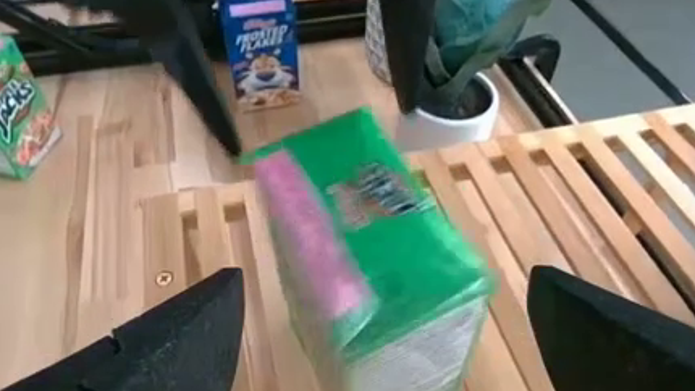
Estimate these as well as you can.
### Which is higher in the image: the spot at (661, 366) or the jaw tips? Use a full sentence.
In the image, the jaw tips appear higher than the spot at (661, 366).

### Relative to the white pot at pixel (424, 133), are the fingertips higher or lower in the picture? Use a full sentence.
In the picture, the fingertips appear lower than the white pot at pixel (424, 133).

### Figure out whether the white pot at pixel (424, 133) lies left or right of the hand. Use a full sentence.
The lateral correction needed for the white pot at pixel (424, 133) is to the right.

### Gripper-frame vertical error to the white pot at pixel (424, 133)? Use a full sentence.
The up/down move of the end effector in its own frame that lines it up with the white pot at pixel (424, 133) is 6.6 cm down.

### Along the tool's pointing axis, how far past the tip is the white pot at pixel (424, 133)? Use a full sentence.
Depth-wise, along the approach, the white pot at pixel (424, 133) lies in front of the fingers by 40.8 cm.

